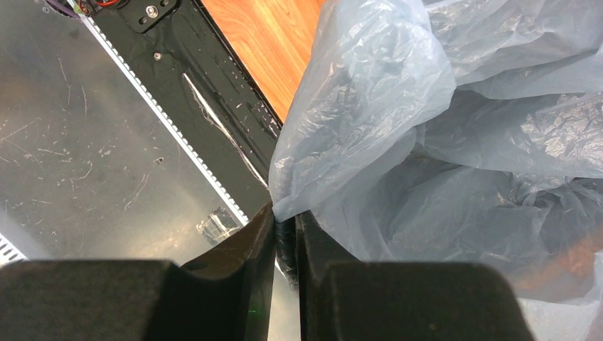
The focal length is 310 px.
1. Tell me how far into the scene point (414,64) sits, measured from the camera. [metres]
roughly 0.119 m
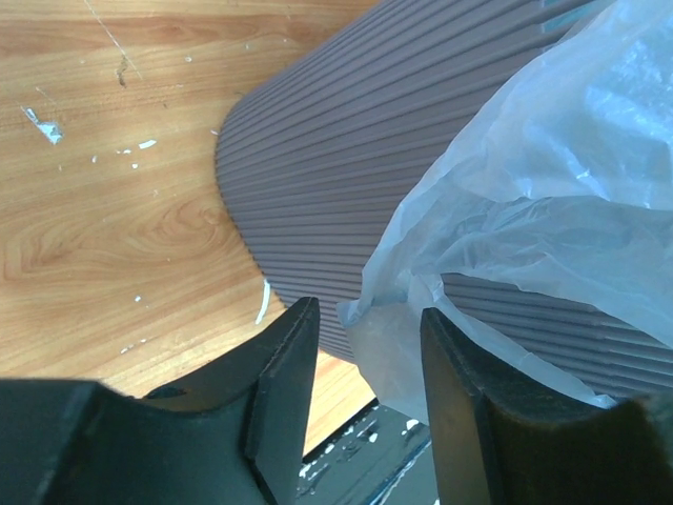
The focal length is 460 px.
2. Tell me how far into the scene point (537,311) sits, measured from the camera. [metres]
roughly 0.110 m
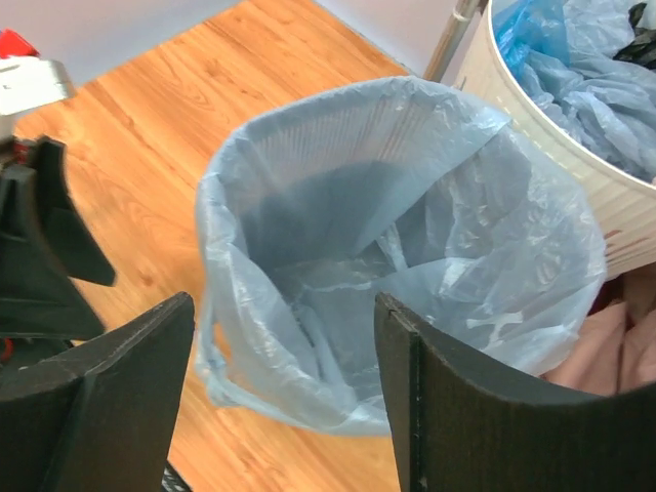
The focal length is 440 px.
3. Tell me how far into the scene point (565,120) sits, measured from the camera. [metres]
roughly 0.503 m
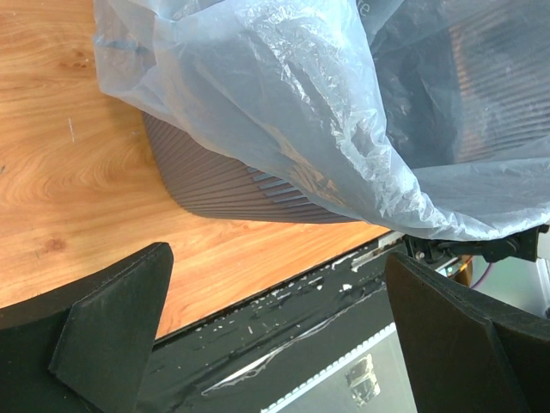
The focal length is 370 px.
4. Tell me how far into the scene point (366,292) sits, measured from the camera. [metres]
roughly 0.503 m
